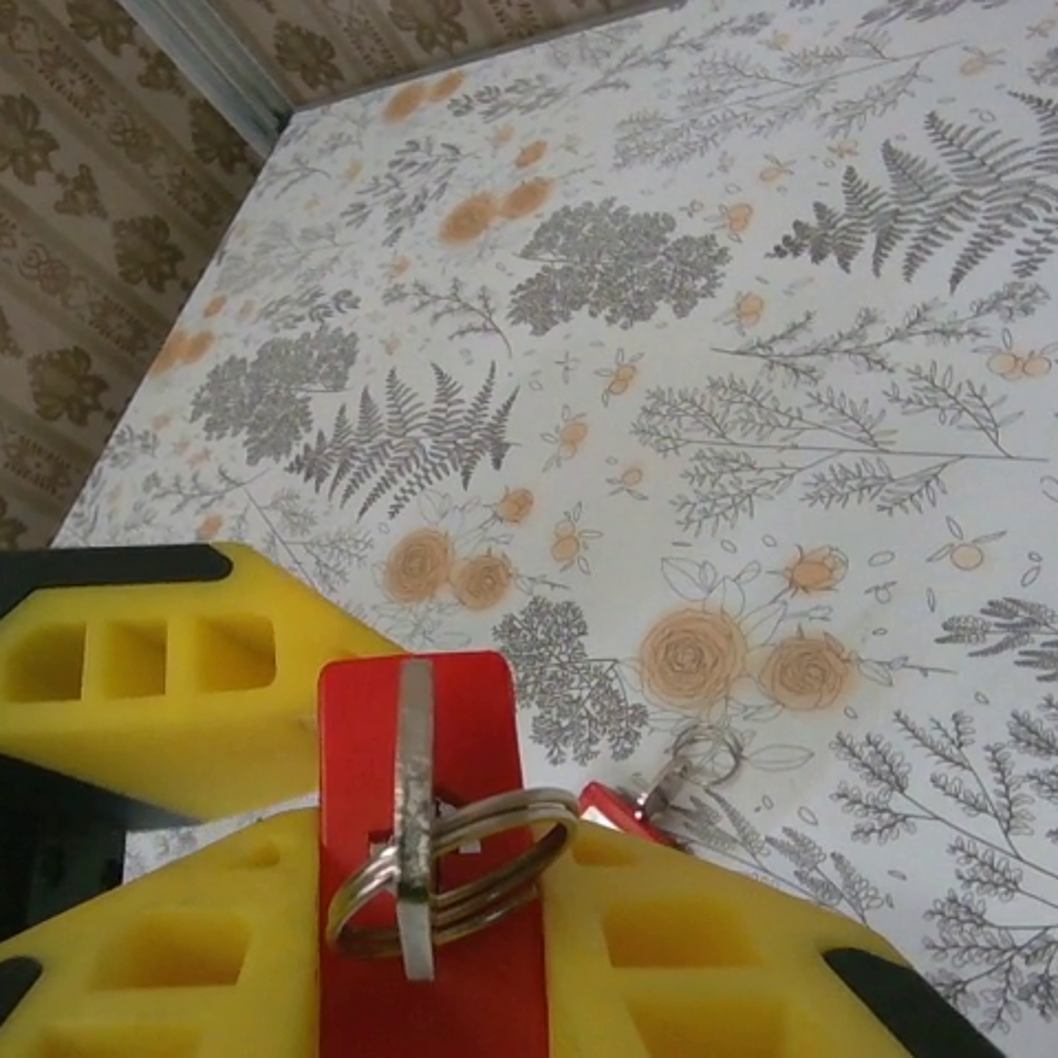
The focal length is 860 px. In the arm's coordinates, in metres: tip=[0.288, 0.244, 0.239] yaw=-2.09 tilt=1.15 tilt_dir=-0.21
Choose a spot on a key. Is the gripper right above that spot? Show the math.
Key: pixel (413, 772)
Spot straight below the gripper: (429, 856)
Error right in the image: about 0.014 m
Error up in the image: about 0.000 m
Image right, in the arm's axes = (cos(yaw), sin(yaw)) = (cos(-2.09), sin(-2.09)) = (-0.496, -0.868)
Image up, in the arm's axes = (-sin(yaw), cos(yaw)) = (0.868, -0.496)
Move = error right * image right + error up * image up = 0.014 * (-0.496, -0.868) + 0.000 * (0.868, -0.496) = (-0.007, -0.012) m
Target = tip + move = (0.288, 0.244) + (-0.007, -0.012) = (0.281, 0.232) m
Distance to move = sqrt((-0.007)^2 + (-0.012)^2) = 0.014 m
Lined up (within 0.02 m)? 0.014 < 0.02, so yes
